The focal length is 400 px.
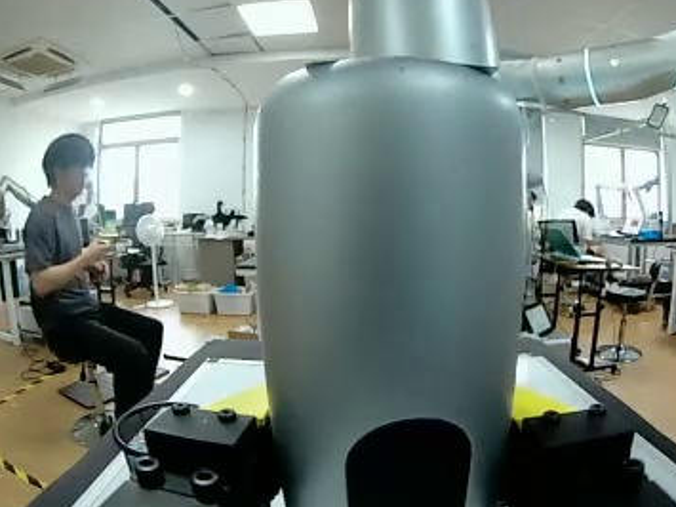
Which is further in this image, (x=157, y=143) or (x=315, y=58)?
(x=157, y=143)

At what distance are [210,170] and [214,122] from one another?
67.7 cm

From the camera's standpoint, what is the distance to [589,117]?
4.515 meters

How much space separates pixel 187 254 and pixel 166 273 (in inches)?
16.71

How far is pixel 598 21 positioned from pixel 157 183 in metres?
5.777

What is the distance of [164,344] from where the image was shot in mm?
2914

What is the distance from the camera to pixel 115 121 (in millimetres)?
5470

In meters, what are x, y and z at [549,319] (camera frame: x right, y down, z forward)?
(1.282, 0.418, 2.205)

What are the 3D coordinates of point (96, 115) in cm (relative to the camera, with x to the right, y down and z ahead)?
(-375.6, -201.0, 507.7)

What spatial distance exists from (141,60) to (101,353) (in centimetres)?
348.7

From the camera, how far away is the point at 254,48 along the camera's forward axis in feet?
11.819

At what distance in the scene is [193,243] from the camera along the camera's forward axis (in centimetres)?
485.8

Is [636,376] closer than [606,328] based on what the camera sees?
Yes

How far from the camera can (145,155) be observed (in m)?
5.477

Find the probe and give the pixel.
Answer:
(395, 328)

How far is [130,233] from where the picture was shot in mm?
4820

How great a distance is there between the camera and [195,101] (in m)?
5.042

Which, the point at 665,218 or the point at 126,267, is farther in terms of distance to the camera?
the point at 126,267
